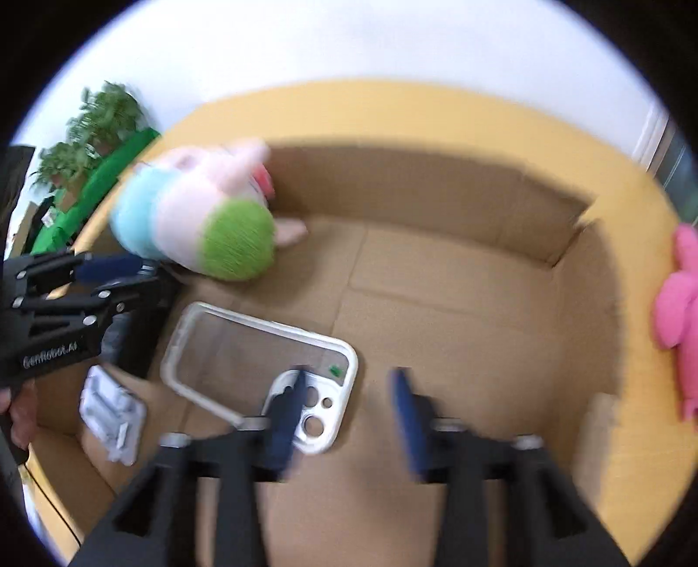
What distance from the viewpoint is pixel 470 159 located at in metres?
0.170

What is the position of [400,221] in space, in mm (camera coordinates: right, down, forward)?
(45, -71, 229)

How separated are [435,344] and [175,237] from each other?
0.680 feet

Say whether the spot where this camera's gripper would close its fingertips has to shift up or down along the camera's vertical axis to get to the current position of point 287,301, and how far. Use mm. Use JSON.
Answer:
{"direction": "up", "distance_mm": 37}

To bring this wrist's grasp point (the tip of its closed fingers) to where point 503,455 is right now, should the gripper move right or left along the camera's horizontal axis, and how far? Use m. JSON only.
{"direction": "right", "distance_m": 0.050}

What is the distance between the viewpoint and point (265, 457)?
0.238 feet

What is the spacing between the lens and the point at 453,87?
0.441 m

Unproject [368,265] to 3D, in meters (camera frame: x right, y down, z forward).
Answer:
(0.015, -0.029, 0.210)

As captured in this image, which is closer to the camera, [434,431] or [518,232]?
[434,431]

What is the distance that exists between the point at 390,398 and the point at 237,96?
85.3 centimetres

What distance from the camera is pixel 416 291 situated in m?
0.195

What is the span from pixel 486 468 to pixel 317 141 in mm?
239

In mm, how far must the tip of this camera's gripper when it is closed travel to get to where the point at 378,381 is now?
45

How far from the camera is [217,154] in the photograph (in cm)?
16.4

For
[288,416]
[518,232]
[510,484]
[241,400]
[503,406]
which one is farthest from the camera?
[518,232]

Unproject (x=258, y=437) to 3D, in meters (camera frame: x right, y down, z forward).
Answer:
(-0.031, 0.045, 0.078)

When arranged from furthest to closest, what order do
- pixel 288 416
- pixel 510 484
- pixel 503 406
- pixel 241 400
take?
1. pixel 241 400
2. pixel 503 406
3. pixel 288 416
4. pixel 510 484

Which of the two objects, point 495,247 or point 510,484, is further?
point 495,247

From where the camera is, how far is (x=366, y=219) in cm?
23.4

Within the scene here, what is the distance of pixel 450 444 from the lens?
0.246 ft

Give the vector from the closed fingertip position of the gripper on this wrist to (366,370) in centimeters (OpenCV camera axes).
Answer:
(0.9, 0.8, 4.3)

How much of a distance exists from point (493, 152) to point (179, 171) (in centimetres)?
37.0

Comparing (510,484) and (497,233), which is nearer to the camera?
(510,484)

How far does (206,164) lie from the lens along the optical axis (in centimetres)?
16.1

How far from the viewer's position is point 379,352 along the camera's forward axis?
0.177 metres

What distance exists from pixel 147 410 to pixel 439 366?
0.238 meters

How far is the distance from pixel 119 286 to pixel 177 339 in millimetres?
104
